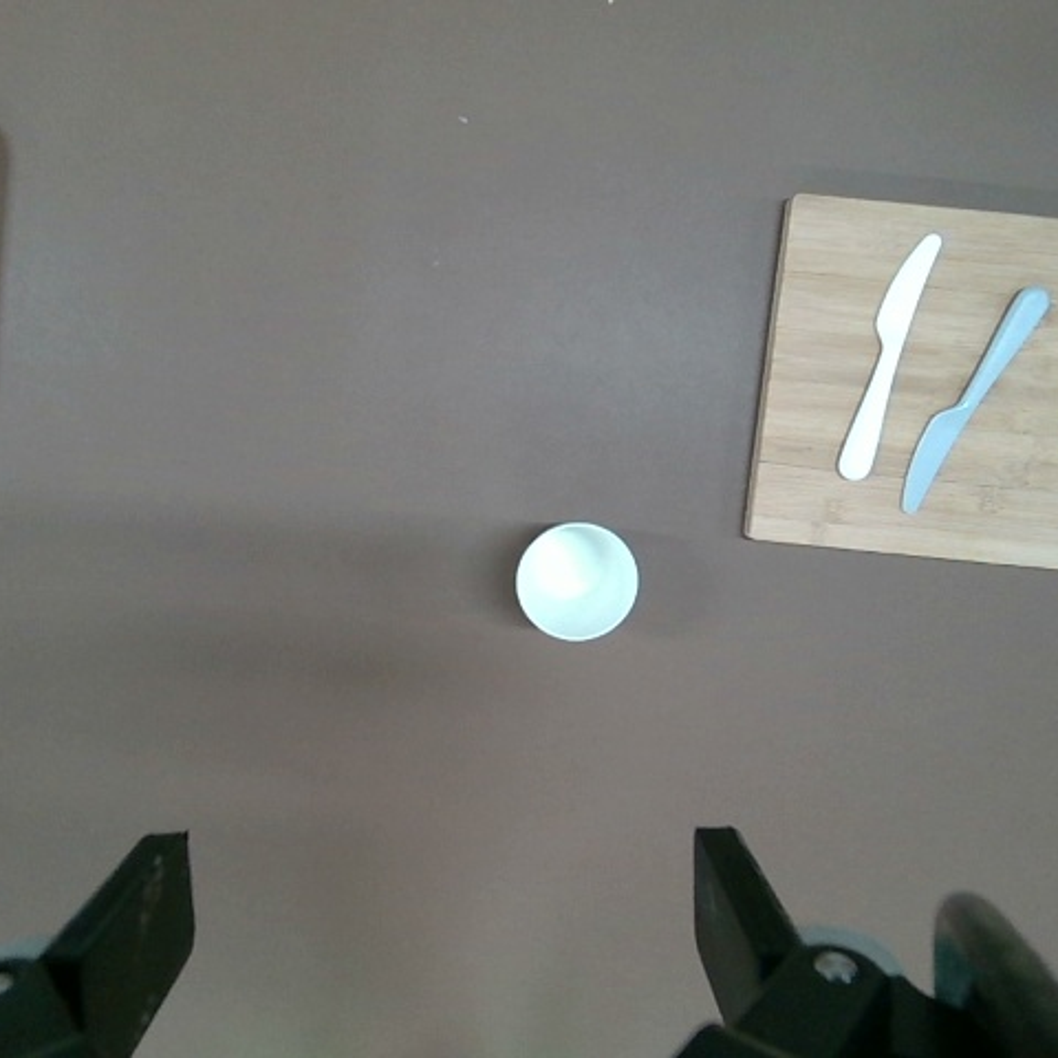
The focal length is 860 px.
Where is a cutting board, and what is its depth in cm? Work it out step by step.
Position in the image: (1019, 497)
Endpoints: (971, 558), (1004, 214)
Size in pixels = √((1004 - 971)² + (558 - 214)²) = 346 px
Actual size ≈ 23.9 cm
Depth = focal length · actual size / size in pixels = 860 · 23.9 / 346 = 59.4 cm
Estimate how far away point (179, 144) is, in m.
0.591
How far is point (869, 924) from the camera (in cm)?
65.5
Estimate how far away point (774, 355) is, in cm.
59.4
